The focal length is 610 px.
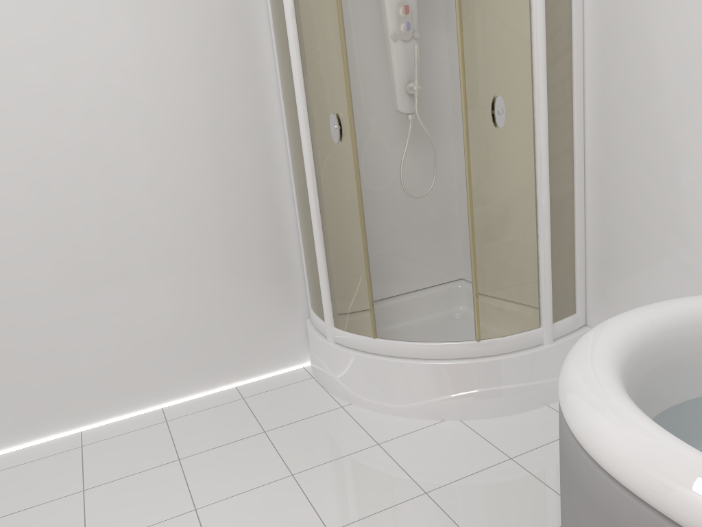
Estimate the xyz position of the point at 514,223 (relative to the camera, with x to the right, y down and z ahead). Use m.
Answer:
(0.58, -0.14, 2.16)

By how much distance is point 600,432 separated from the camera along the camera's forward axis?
1.04 meters

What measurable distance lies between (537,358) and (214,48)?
1.77 m

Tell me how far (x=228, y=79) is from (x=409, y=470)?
169 centimetres

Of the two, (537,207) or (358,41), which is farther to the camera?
(358,41)

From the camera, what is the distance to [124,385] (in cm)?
260

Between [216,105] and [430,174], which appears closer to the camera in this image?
[216,105]

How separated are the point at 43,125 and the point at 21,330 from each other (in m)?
0.80

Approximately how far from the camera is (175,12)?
240 cm

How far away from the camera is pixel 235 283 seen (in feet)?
8.92

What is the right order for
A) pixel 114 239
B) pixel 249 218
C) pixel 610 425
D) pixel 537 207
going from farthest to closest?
1. pixel 249 218
2. pixel 114 239
3. pixel 537 207
4. pixel 610 425

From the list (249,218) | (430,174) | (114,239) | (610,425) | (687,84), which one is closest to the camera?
(610,425)

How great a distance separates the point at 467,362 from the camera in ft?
7.38

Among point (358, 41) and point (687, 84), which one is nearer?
point (687, 84)

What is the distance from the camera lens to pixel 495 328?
2.24m

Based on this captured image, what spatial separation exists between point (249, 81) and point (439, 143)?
97cm

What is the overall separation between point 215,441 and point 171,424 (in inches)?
11.0

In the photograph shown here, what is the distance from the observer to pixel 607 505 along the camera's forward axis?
3.35 feet

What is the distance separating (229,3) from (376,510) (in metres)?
2.00

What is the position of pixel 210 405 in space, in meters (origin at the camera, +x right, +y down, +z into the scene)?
(-0.61, 0.62, 2.65)

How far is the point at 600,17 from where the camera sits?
6.81 ft

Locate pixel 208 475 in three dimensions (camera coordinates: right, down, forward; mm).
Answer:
(-504, 748, 2142)

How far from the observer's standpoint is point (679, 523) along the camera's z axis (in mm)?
879
